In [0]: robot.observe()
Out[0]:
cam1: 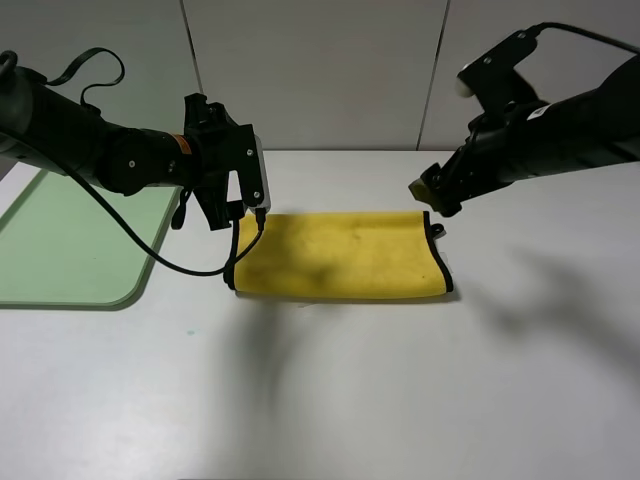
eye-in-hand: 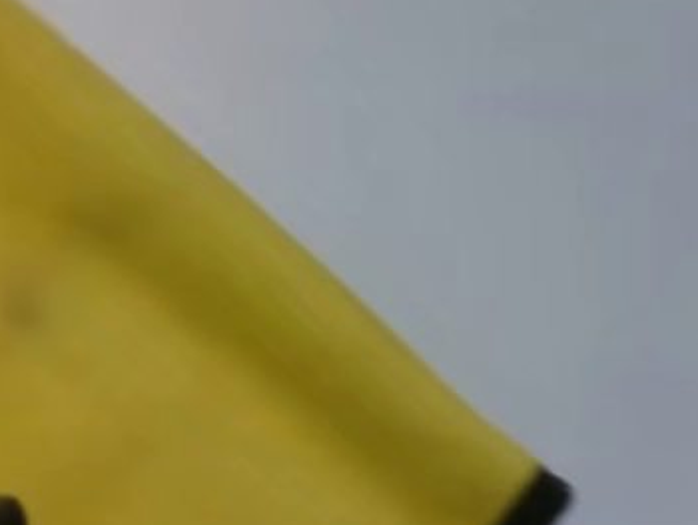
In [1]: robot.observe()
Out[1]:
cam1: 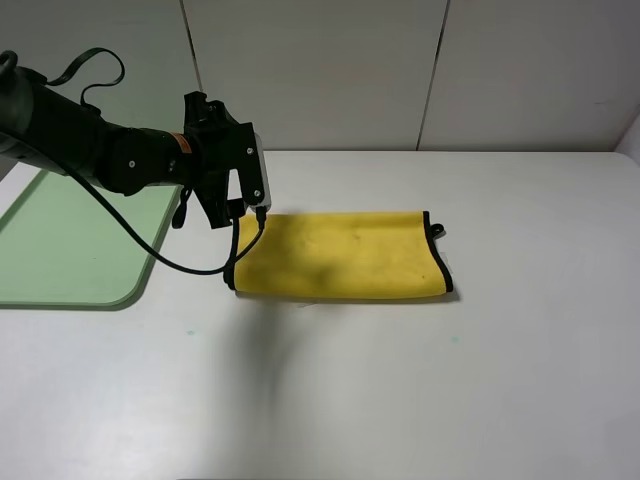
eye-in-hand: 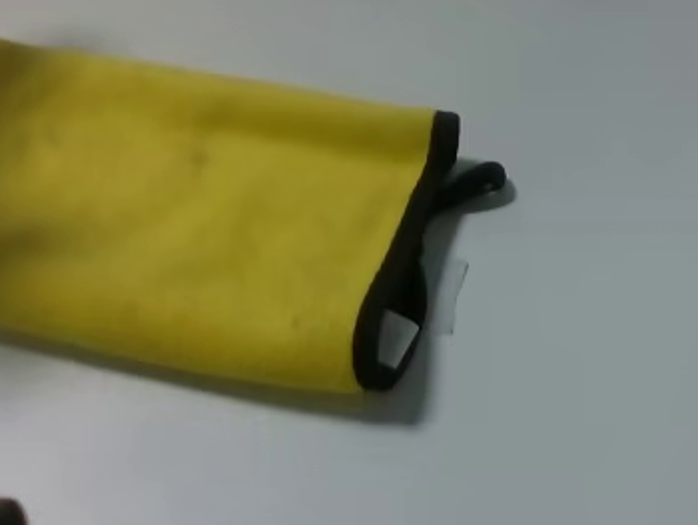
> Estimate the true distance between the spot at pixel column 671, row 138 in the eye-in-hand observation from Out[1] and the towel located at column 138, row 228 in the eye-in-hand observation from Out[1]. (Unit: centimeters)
24.3cm.
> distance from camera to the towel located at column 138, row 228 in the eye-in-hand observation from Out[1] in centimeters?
51.8cm.
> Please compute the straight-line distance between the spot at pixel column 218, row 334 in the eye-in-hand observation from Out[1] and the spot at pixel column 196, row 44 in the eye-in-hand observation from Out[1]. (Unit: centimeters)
20.2cm.
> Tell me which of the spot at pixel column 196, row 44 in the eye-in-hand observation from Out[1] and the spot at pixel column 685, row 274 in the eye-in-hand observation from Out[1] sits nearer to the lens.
The spot at pixel column 685, row 274 in the eye-in-hand observation from Out[1].
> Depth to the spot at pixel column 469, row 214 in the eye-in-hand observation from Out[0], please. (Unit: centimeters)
29.9cm.
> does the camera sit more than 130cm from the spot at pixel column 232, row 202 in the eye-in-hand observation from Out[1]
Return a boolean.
False
